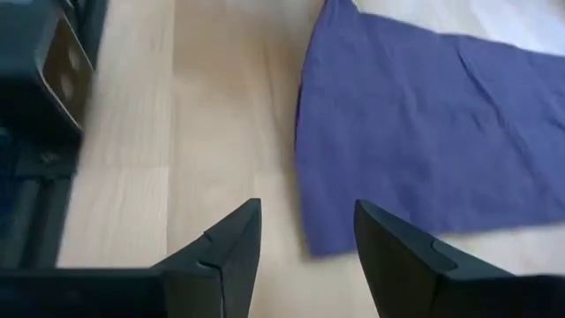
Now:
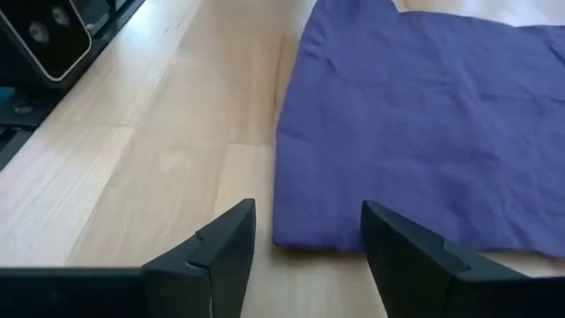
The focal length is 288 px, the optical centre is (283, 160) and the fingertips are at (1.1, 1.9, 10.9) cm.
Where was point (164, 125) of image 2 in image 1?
[194, 161]
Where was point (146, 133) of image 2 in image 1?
[182, 171]
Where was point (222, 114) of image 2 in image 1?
[238, 144]
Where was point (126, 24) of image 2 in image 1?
[103, 36]
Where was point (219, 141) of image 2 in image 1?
[244, 172]
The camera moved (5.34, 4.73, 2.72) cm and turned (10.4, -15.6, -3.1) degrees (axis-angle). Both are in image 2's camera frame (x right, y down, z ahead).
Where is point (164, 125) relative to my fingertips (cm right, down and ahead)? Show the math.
In image 1: (194, 161)
Lens distortion: small
With the camera's turn undone = (194, 161) rotated by (-10.4, 15.6, 3.1) degrees = (273, 210)
Parallax in x = 273 - 164 = 109 px
Pixels from centre = 273 - 283 = -10 px
Depth = (focal length × move right - pixels from centre × move ahead) / parallax = (288 × 5.34 - (-10) × 2.72) / 109 = (1537.92 - (-27.2)) / 109 = 1565.12 / 109 = 14.4 cm
Right of the camera = (x - centre x) × depth / focal length = (164 - 283) × 14.4 / 288 = -6.0 cm
Down from the camera = (y - centre y) × depth / focal length = (125 - 160) × 14.4 / 288 = -1.8 cm
From the fingertips = (right, down, depth) - fingertips = (-6.0, -1.8, 14.4) - (1.1, 1.9, 10.9) = (-7.1, -3.7, 3.5) cm
Between the fingers? no
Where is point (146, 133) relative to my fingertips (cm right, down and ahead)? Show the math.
In image 1: (182, 171)
Lens distortion: small
With the camera's turn undone = (182, 171) rotated by (-10.4, 15.6, 3.1) degrees = (261, 219)
Parallax in x = 261 - 146 = 115 px
Pixels from centre = 261 - 283 = -22 px
Depth = (focal length × move right - pixels from centre × move ahead) / parallax = (288 × 5.34 - (-22) × 2.72) / 115 = (1537.92 - (-59.84)) / 115 = 1597.76 / 115 = 13.9 cm
Right of the camera = (x - centre x) × depth / focal length = (146 - 283) × 13.9 / 288 = -6.6 cm
Down from the camera = (y - centre y) × depth / focal length = (133 - 160) × 13.9 / 288 = -1.3 cm
From the fingertips = (right, down, depth) - fingertips = (-6.6, -1.3, 13.9) - (1.1, 1.9, 10.9) = (-7.7, -3.2, 3.0) cm
Between the fingers? no
